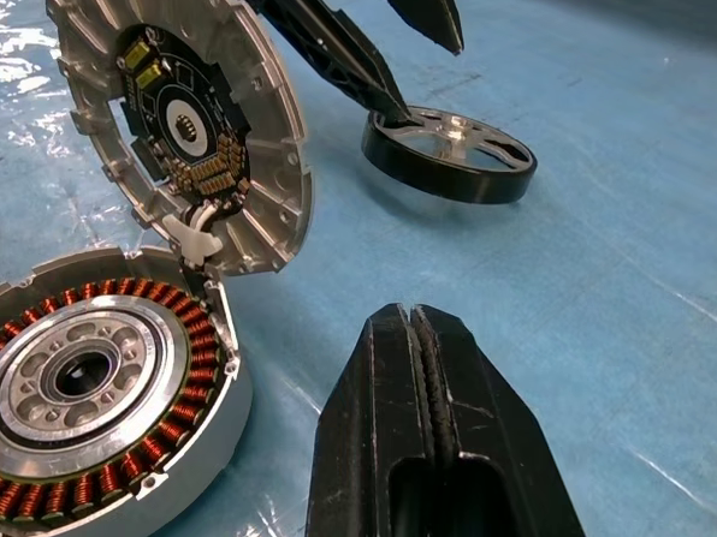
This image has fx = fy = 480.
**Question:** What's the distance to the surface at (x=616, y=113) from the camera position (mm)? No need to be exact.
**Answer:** 310

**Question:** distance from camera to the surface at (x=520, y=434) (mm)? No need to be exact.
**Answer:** 65

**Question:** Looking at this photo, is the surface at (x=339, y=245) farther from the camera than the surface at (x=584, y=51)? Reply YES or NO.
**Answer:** NO

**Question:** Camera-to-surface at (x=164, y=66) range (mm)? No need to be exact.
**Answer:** 125

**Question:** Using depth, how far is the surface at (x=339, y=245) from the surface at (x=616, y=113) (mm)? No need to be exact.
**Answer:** 216

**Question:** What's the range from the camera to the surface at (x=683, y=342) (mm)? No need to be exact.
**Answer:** 184

